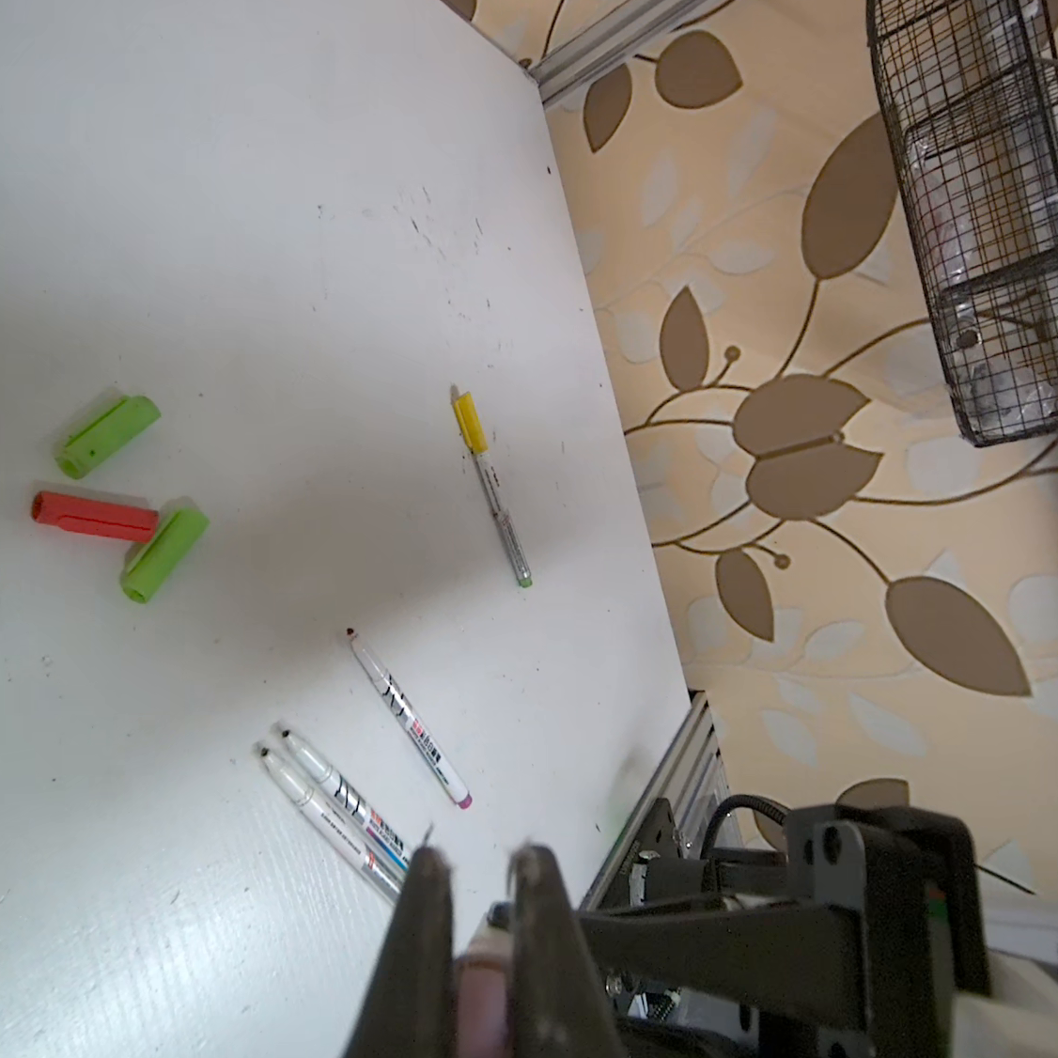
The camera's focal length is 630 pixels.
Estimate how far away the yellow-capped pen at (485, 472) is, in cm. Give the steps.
Actual size ≈ 13.8 cm
Edge pixels: (460, 394), (523, 587)
Apparent size = √((523 − 460)² + (587 − 394)²) = 203 px
Depth = focal length × actual size / apparent size = 630 × 13.8 / 203 = 42.8 cm
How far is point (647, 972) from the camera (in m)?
0.144
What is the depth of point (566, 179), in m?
0.766
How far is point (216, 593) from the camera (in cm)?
27.0
